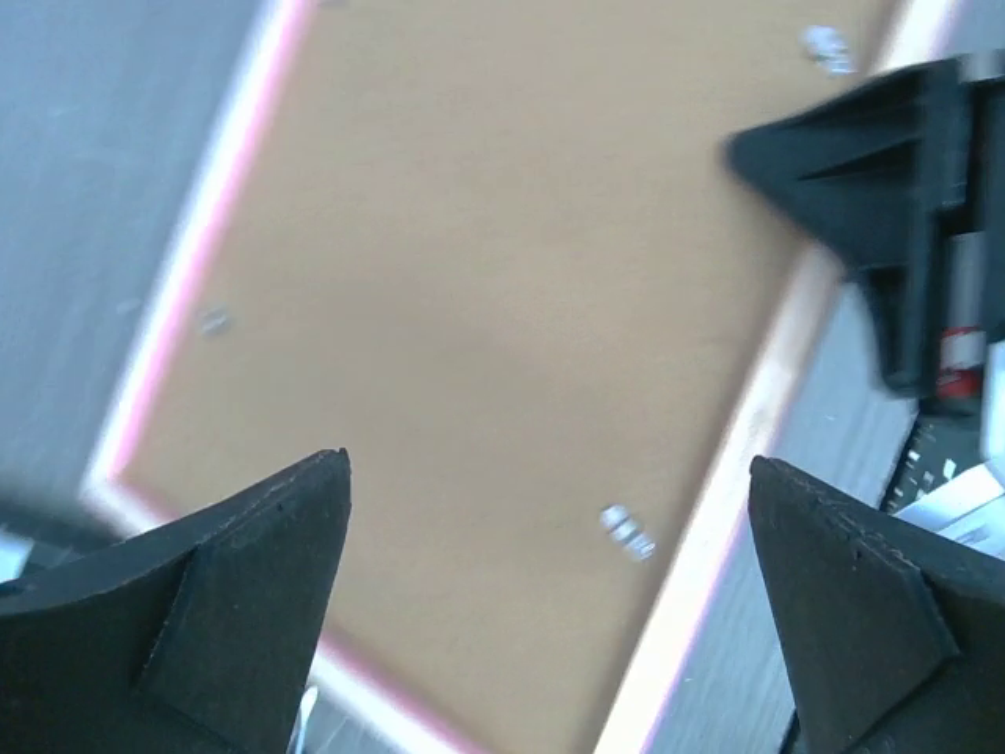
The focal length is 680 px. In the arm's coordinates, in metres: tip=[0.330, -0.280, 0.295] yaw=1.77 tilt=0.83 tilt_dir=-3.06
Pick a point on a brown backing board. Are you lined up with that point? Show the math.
Brown backing board: at (497, 281)
Going straight down, the gripper lands at: (511, 407)
Gap right in the picture ~ -0.005 m
Gap up in the picture ~ 0.054 m
Picture right, in the arm's axes = (cos(yaw), sin(yaw)) = (cos(1.77), sin(1.77)) = (-0.198, 0.980)
Picture up, in the arm's axes = (-sin(yaw), cos(yaw)) = (-0.980, -0.198)
Move = gap right * picture right + gap up * picture up = -0.005 * (-0.198, 0.980) + 0.054 * (-0.980, -0.198) = (-0.052, -0.016) m
New position = tip + move = (0.330, -0.280) + (-0.052, -0.016) = (0.278, -0.296) m
Distance to move = sqrt((-0.052)**2 + (-0.016)**2) = 0.054 m
Lined up (within 0.02 m)? 0.054 >= 0.02, so no
